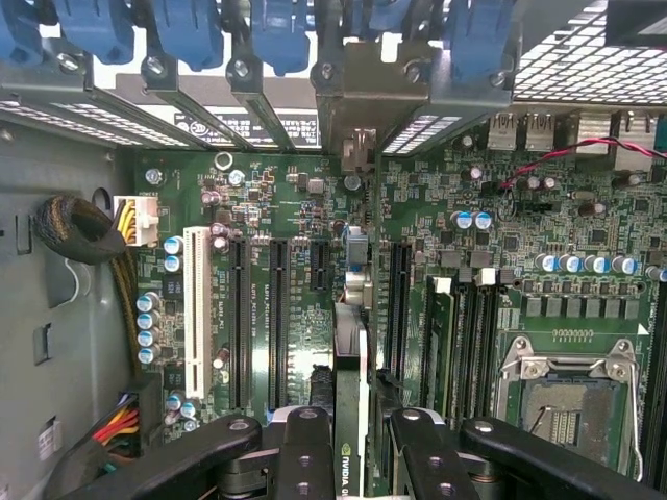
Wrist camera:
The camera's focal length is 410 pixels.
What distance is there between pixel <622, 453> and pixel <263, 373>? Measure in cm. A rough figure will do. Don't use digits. Twenty centimetres.
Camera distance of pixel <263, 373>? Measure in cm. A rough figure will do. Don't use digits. Twenty-two centimetres.
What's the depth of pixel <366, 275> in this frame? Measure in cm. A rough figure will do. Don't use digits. Fifteen centimetres.
